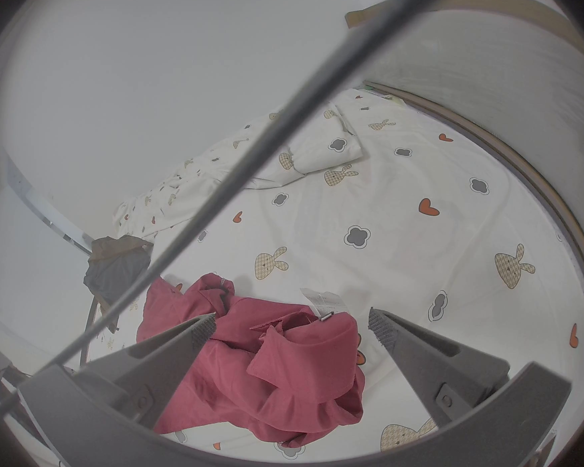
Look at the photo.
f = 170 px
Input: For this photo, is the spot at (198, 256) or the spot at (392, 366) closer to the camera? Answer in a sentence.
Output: For the spot at (198, 256) versus the spot at (392, 366), closer to the camera is the spot at (392, 366).
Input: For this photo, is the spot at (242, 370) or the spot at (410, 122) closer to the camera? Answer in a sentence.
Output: For the spot at (242, 370) versus the spot at (410, 122), closer to the camera is the spot at (242, 370).
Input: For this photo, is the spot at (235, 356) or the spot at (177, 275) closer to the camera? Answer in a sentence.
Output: For the spot at (235, 356) versus the spot at (177, 275), closer to the camera is the spot at (235, 356).
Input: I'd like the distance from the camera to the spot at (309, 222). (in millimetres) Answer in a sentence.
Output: The range from the camera to the spot at (309, 222) is 363 millimetres.
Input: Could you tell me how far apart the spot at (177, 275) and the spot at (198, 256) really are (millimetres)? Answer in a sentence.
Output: The spot at (198, 256) lies at a distance from the spot at (177, 275) of about 97 millimetres.
